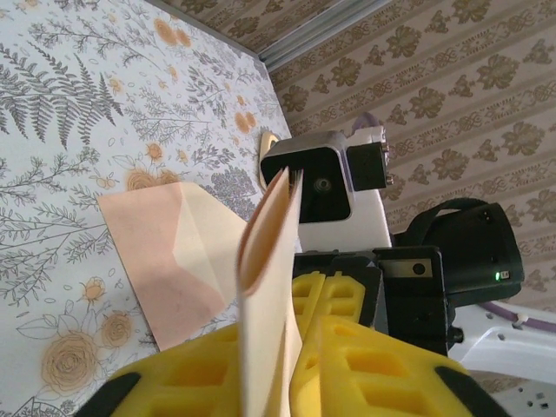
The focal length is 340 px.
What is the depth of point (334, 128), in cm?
81.0
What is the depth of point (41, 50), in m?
0.306
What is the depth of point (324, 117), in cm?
81.9
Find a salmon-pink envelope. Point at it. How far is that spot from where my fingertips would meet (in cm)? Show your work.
Where the fingertips would meet: pixel (287, 332), depth: about 9.4 cm
Salmon-pink envelope: pixel (176, 236), depth: about 37.7 cm
Ahead = object depth - fingertip depth = 37.7 - 9.4 = 28.3 cm
Right of the fingertips: about -11.8 cm
Down from the fingertips: about -0.3 cm
Total distance = sqrt(ahead^2 + right^2 + down^2) = sqrt(28.3^2 + (-11.8)^2 + (-0.3)^2) = 30.7 cm
